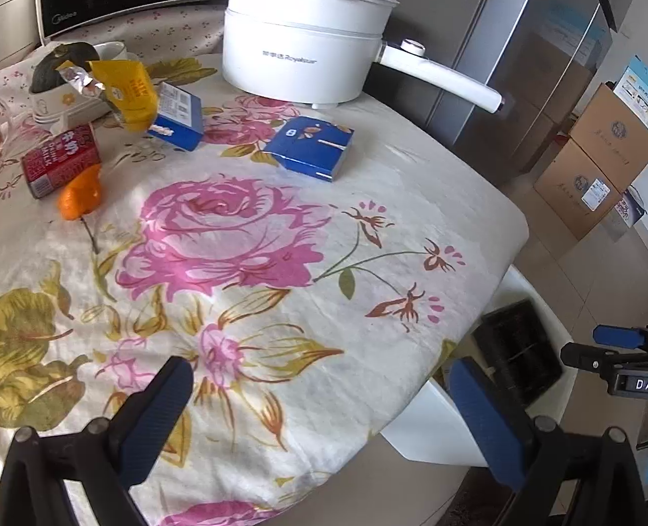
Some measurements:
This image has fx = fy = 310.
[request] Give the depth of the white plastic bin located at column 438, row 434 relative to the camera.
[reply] Approximately 11.2 in.
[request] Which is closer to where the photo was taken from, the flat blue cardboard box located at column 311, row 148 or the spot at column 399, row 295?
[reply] The spot at column 399, row 295.
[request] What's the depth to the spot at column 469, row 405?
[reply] Approximately 3.4 in.
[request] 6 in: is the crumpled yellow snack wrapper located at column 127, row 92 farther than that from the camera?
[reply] Yes.
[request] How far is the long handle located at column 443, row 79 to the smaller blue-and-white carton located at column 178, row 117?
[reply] Approximately 14.0 in.
